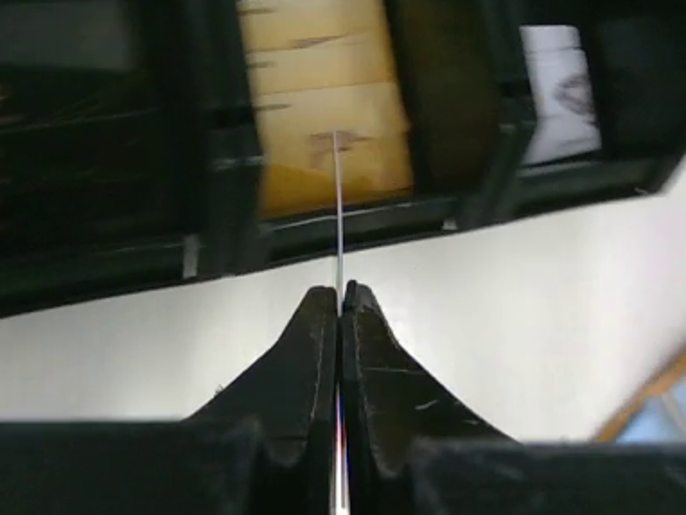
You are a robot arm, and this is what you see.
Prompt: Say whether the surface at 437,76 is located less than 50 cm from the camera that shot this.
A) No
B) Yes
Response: B

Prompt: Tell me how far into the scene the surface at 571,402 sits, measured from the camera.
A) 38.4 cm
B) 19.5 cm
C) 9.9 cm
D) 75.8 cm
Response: A

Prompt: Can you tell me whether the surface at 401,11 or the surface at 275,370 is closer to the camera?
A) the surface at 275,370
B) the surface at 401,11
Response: A

